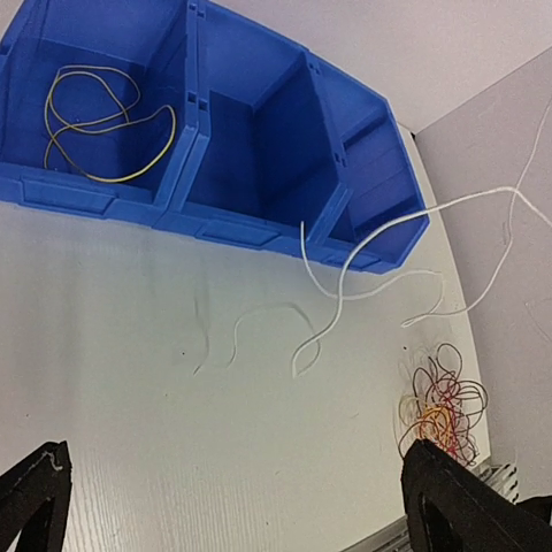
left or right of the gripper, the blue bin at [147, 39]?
left

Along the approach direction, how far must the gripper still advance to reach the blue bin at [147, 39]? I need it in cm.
~38.3cm

